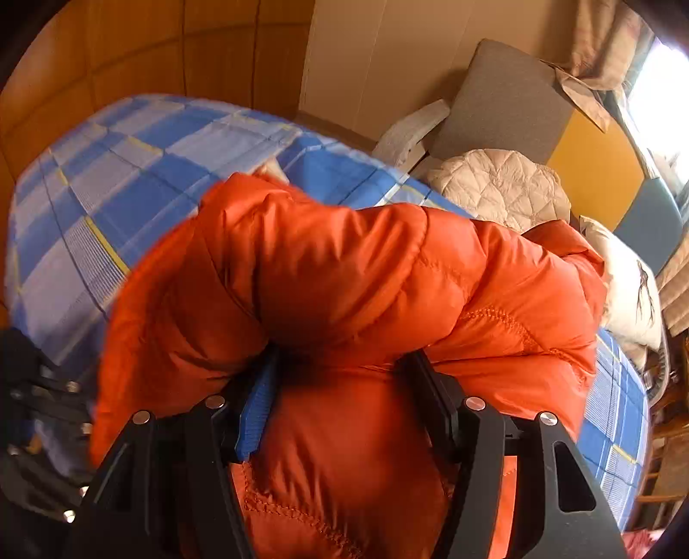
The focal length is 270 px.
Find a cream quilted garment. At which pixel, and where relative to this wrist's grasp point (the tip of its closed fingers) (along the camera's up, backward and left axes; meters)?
(500, 185), offset (0.320, -0.479, -0.428)

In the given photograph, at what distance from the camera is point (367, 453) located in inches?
3.29

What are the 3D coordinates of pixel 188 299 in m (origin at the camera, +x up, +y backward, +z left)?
(-0.004, -0.093, 0.062)

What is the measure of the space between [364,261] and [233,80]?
1.412 m

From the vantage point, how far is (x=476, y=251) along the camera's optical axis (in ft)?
0.330

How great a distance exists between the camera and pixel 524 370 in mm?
101

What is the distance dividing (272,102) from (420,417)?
1674 mm

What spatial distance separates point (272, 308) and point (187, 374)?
0.050 m

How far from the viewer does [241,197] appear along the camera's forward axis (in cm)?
9.5

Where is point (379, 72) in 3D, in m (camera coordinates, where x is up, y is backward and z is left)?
(1.079, -1.000, -0.175)

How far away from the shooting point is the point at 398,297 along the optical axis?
3.56 inches

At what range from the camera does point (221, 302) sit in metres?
0.092

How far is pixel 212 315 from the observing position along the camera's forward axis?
0.303 feet

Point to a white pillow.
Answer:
(633, 293)

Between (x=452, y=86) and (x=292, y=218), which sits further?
(x=452, y=86)

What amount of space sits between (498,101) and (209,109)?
0.842 meters

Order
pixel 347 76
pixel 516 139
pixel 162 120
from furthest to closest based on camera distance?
1. pixel 347 76
2. pixel 516 139
3. pixel 162 120

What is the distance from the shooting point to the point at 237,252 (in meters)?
0.087

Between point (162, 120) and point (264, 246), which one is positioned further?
point (162, 120)
